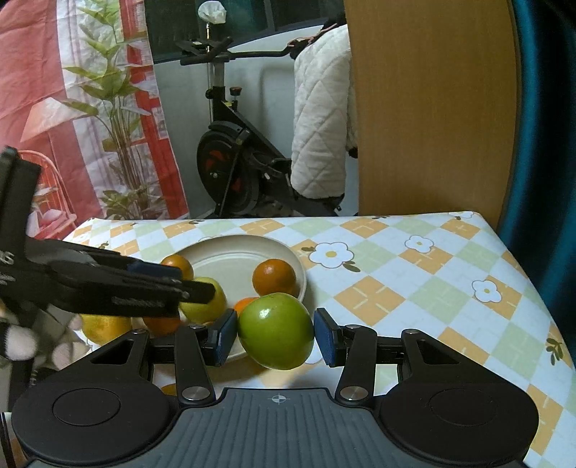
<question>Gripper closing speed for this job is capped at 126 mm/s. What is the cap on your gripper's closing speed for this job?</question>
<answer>126 mm/s</answer>
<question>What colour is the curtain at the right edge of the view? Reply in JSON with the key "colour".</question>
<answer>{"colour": "teal"}</answer>
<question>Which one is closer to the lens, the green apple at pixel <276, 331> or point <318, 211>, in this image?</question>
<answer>The green apple at pixel <276, 331>.</answer>
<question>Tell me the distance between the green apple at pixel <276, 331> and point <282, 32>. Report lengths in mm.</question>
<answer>Estimated: 1379 millimeters.</answer>
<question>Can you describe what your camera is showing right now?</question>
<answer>A black gripper holds a round green fruit above a table with a patterned cloth and a plate of fruit, with an exercise bike in the background.</answer>
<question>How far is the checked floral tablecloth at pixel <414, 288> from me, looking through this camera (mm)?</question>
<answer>Around 263 millimeters.</answer>
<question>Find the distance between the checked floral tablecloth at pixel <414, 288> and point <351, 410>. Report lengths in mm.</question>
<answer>Roughly 252 millimeters.</answer>
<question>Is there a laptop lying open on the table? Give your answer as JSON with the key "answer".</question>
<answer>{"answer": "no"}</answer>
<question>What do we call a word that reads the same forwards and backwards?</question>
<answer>A word that reads the same in both directions is called a palindrome.</answer>
